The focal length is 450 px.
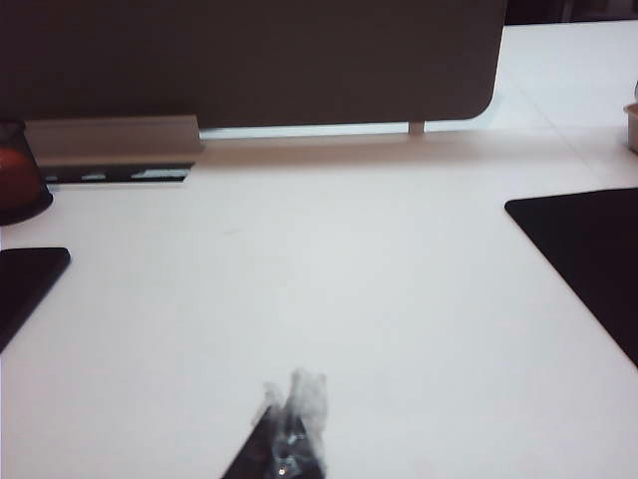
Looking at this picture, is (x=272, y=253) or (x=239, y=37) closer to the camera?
(x=272, y=253)

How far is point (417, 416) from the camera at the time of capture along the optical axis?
0.30m

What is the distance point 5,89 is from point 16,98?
1.8 centimetres

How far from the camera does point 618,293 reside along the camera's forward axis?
1.245ft

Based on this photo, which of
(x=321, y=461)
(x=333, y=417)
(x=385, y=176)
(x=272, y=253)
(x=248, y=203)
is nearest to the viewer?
(x=321, y=461)

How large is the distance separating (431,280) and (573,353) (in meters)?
0.12

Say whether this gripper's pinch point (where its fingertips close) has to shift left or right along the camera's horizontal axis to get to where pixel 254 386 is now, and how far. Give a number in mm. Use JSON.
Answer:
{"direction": "left", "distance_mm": 41}

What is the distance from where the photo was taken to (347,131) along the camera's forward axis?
2.334 feet

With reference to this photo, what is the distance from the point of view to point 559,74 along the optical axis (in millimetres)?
889

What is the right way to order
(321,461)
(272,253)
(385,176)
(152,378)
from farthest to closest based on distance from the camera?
(385,176) > (272,253) > (152,378) > (321,461)

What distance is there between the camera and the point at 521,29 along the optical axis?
1.24m

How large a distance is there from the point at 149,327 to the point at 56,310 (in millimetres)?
96

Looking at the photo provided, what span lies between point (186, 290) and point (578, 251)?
368mm

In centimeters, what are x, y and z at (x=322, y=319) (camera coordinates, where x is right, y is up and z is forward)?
(-0.2, -6.8, 37.8)

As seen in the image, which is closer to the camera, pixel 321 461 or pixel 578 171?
pixel 321 461

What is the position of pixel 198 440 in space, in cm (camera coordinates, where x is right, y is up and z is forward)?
(-8.1, -13.0, 29.4)

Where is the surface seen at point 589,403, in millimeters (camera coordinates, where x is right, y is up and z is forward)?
(175, -109, 300)

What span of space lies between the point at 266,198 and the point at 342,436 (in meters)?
0.33

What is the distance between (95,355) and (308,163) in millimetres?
370

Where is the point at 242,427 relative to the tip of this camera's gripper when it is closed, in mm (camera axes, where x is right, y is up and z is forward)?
(-45, -88, 204)

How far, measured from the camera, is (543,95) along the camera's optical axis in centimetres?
79.8

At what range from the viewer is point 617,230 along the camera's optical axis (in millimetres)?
453

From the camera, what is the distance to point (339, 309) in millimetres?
386

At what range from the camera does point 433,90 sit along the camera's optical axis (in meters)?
0.64

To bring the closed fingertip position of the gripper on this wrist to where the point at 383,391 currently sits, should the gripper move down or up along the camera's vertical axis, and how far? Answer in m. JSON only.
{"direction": "down", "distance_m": 0.070}

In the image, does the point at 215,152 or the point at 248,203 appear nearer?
the point at 248,203

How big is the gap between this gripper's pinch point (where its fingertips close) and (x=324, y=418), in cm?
22.2
